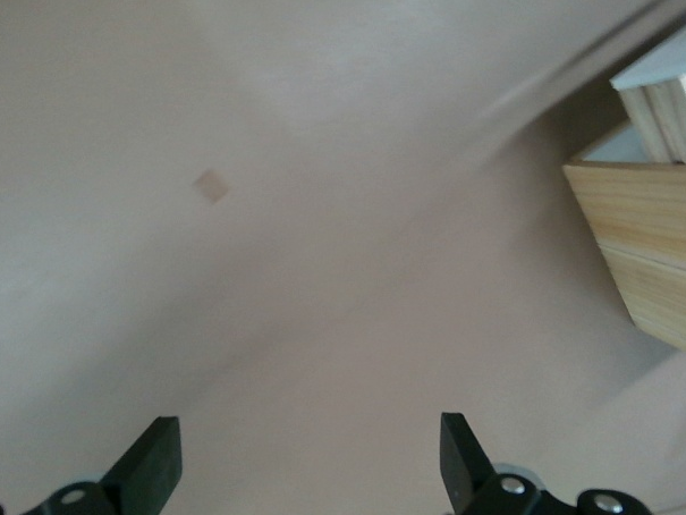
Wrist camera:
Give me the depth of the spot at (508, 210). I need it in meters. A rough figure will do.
The camera is 0.52 meters from the spot at (508, 210).

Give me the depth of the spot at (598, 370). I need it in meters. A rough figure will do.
The camera is 0.59 meters from the spot at (598, 370).

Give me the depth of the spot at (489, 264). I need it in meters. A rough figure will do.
The camera is 0.53 meters from the spot at (489, 264).

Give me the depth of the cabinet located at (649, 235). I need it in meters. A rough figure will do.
The camera is 0.45 meters from the cabinet located at (649, 235).

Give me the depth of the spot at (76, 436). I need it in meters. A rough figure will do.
The camera is 0.49 meters from the spot at (76, 436).

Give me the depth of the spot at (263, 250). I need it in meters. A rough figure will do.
The camera is 0.48 meters from the spot at (263, 250).

